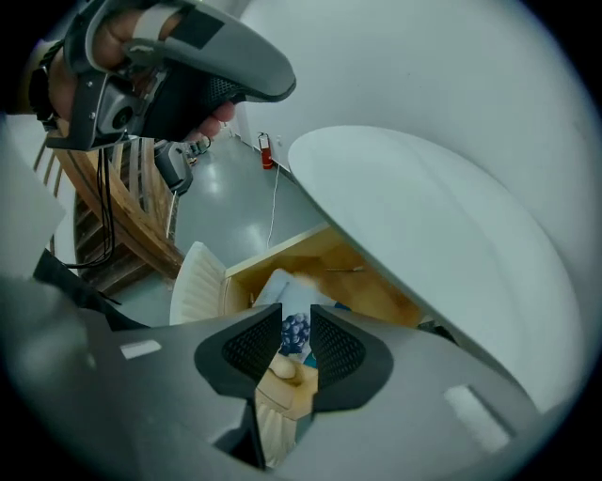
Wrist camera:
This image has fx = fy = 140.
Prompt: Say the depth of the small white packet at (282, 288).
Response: Approximately 22.5 cm.

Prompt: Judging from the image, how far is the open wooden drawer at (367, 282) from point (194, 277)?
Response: The distance is about 30.2 cm.

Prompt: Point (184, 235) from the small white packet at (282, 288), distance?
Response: Close to 141.0 cm.

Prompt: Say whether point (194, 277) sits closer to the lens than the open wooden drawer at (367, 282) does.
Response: Yes

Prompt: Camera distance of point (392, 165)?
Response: Maybe 14.4 cm.

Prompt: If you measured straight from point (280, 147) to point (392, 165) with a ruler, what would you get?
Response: approx 154.5 cm

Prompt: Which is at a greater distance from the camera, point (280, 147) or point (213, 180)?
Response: Point (213, 180) lies farther out.

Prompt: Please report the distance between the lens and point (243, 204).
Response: It's about 133.6 cm away.

